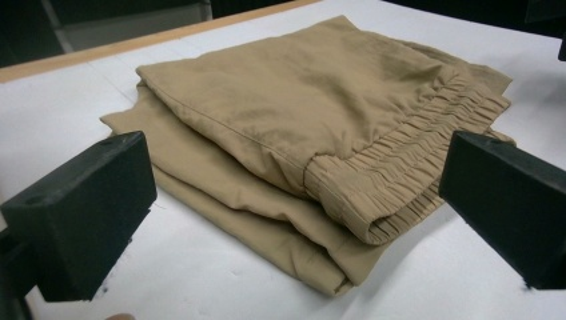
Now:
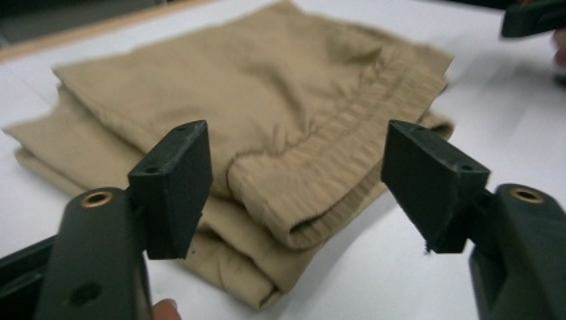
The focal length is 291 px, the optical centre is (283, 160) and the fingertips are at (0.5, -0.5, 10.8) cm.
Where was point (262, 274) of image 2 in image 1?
[335, 266]
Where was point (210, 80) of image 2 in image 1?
[273, 87]
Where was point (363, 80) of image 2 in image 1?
[421, 97]
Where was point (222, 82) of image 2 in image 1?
[285, 89]
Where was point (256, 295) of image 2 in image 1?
[330, 283]
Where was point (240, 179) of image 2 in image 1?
[320, 175]
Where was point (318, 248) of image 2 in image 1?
[385, 247]
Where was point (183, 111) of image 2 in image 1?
[258, 112]
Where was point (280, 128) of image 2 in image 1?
[347, 134]
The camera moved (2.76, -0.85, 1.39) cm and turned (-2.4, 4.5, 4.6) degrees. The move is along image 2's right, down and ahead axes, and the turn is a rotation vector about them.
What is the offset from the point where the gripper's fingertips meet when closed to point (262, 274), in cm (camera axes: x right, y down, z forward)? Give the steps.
Same point in image 1: (335, 266)
Lens distortion: small
With the camera's turn undone = (335, 266) rotated by (2.4, -4.5, -4.6) degrees = (319, 248)
Parallax in x = 319 - 262 = 57 px
Pixels from centre = 319 - 283 = 36 px
Depth = (focal length * move right - pixels from centre * move ahead) / parallax = (291 * 2.76 - 36 * 1.39) / 57 = (803.16 - 50.04) / 57 = 753.12 / 57 = 13.2 cm
Right of the camera = (x - centre x) * depth / focal length = (262 - 283) * 13.2 / 291 = -1.0 cm
Down from the camera = (y - centre y) * depth / focal length = (274 - 160) * 13.2 / 291 = 5.2 cm
From the fingertips = (right, down, depth) - fingertips = (-1.0, 5.2, 13.2) - (0.5, -0.5, 10.8) = (-1.5, 5.7, 2.4) cm
Is that point where the fingertips would close? no
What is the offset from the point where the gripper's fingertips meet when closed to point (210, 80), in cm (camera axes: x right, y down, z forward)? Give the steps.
Same point in image 1: (273, 87)
Lens distortion: small
With the camera's turn undone = (273, 87) rotated by (2.4, -4.5, -4.6) degrees = (243, 75)
Parallax in x = 243 - 210 = 33 px
Pixels from centre = 243 - 283 = -40 px
Depth = (focal length * move right - pixels from centre * move ahead) / parallax = (291 * 2.76 - (-40) * 1.39) / 33 = (803.16 - (-55.6)) / 33 = 858.76 / 33 = 26.0 cm
Right of the camera = (x - centre x) * depth / focal length = (210 - 283) * 26.0 / 291 = -6.5 cm
Down from the camera = (y - centre y) * depth / focal length = (80 - 160) * 26.0 / 291 = -7.1 cm
From the fingertips = (right, down, depth) - fingertips = (-6.5, -7.1, 26.0) - (0.5, -0.5, 10.8) = (-7.0, -6.6, 15.2) cm
Is that point where the fingertips would close? no
